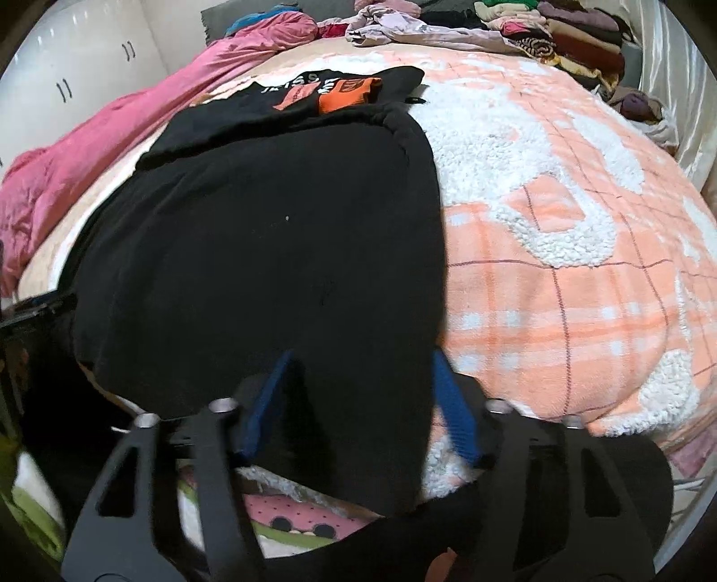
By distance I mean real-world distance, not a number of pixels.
Going straight from the spot at <559, 463> to the spot at <579, 387> covers 6cm.
Relative to the camera, the spot at <314, 240> sits at a depth of 15cm.
The distance from the camera to the spot at <559, 463> is 5cm.
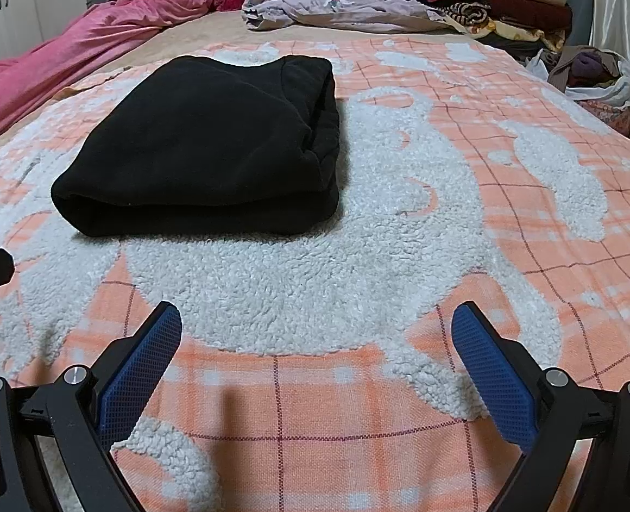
Going straight from the spot at <58, 254> to the spot at <542, 115> covers 51cm.
Relative to the camera, the spot at <372, 264> sits at a depth of 18cm.
The distance from the camera to the spot at <49, 244> is 20cm.
